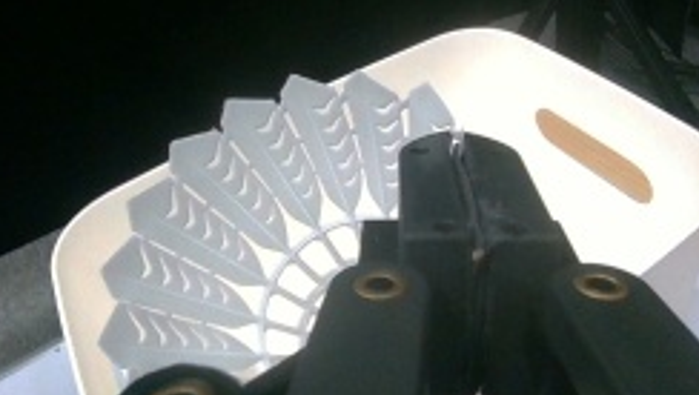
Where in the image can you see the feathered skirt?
(259, 221)

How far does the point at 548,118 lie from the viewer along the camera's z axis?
36.2 centimetres

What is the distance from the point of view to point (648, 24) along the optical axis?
1383 mm

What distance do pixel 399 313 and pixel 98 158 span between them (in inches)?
51.05

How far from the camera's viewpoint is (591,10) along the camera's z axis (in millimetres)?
1429

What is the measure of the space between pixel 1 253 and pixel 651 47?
1.456 meters

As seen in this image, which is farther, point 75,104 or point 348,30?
point 348,30

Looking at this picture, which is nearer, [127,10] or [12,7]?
[12,7]

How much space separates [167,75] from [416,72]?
97.1 cm

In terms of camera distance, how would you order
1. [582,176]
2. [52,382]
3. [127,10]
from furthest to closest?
[127,10]
[52,382]
[582,176]

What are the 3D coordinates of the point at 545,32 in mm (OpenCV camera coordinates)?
(494, -414, 1510)

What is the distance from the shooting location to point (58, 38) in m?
1.093

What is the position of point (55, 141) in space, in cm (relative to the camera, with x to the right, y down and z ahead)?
(-54.9, -10.7, 119.9)

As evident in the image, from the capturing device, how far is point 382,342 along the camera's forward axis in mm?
63

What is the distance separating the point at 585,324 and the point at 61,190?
1.338 meters

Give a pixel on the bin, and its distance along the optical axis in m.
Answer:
(646, 147), 0.282 m

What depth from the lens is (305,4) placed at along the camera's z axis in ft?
4.145

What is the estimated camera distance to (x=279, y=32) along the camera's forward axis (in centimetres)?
127.4

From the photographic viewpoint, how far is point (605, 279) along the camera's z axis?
0.234ft
